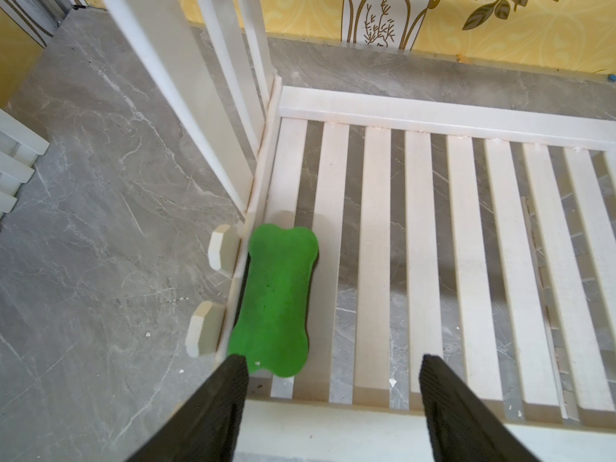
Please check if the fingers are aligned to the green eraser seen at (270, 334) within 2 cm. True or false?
false
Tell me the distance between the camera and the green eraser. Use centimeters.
12.7
